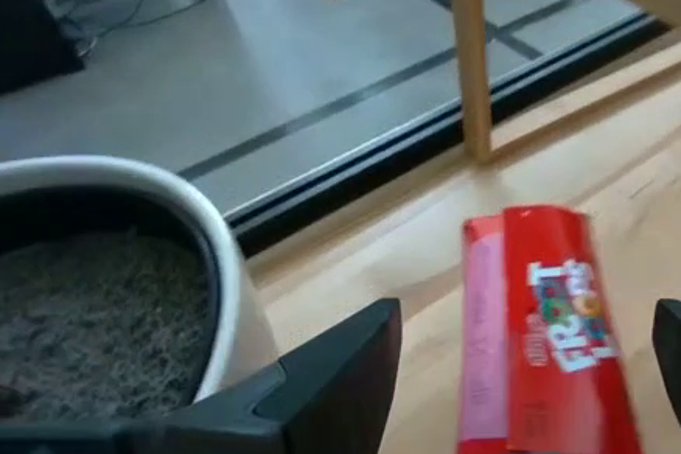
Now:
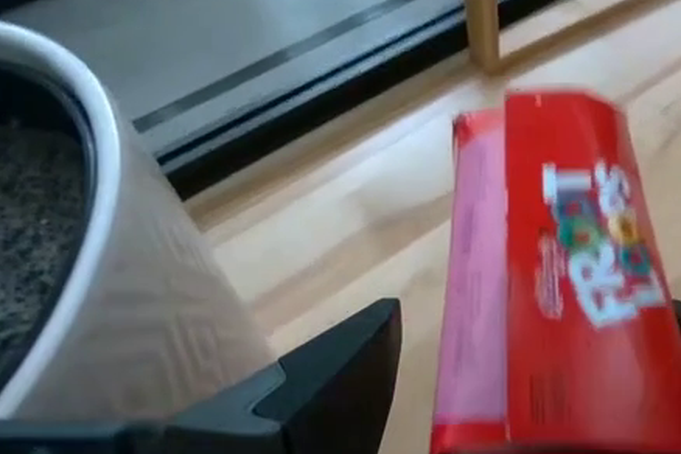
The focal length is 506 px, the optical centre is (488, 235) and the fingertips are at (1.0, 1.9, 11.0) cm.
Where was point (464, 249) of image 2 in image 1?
[474, 321]
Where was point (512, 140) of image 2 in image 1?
[507, 244]
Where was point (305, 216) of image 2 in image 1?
[323, 291]
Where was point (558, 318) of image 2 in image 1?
[541, 368]
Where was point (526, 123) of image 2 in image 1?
[516, 230]
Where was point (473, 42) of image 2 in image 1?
[468, 138]
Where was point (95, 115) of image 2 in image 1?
[211, 228]
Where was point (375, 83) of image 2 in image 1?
[381, 174]
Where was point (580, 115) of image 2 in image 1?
[554, 224]
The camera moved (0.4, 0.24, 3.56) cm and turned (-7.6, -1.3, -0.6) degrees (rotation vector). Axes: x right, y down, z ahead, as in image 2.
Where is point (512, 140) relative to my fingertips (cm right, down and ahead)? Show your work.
Same point in image 1: (507, 244)
Lens distortion: small
Without the rotation = (507, 244) rotated by (7.6, 1.3, 0.6) degrees = (519, 177)
Parallax in y = 177 - 140 = 37 px
Pixels from centre = 177 - 235 = -58 px
Depth = (focal length × move down - pixels from centre × move ahead) / parallax = (506 × 0.24 - (-58) × 3.56) / 37 = (121.44 - (-206.48)) / 37 = 327.92 / 37 = 8.9 cm
Right of the camera = (x - centre x) × depth / focal length = (512 - 488) × 8.9 / 506 = 0.4 cm
Down from the camera = (y - centre y) × depth / focal length = (140 - 235) × 8.9 / 506 = -1.7 cm
From the fingertips = (right, down, depth) - fingertips = (0.4, -1.7, 8.9) - (1.0, 1.9, 11.0) = (-0.6, -3.6, -2.1) cm
Between the fingers? no
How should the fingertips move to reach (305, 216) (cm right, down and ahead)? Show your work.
Same point in image 1: (323, 291)
Lens distortion: small
Without the rotation = (323, 291) rotated by (7.6, 1.3, 0.6) degrees = (336, 222)
Parallax in x = 336 - 305 = 31 px
Pixels from centre = 336 - 488 = -152 px
Depth = (focal length × move right - pixels from centre × move ahead) / parallax = (506 × 0.4 - (-152) × 3.56) / 31 = (202.4 - (-541.12)) / 31 = 743.52 / 31 = 24.0 cm
Right of the camera = (x - centre x) × depth / focal length = (305 - 488) × 24.0 / 506 = -8.7 cm
Down from the camera = (y - centre y) × depth / focal length = (216 - 235) × 24.0 / 506 = -0.9 cm
From the fingertips = (right, down, depth) - fingertips = (-8.7, -0.9, 24.0) - (1.0, 1.9, 11.0) = (-9.7, -2.8, 13.0) cm
Between the fingers? no
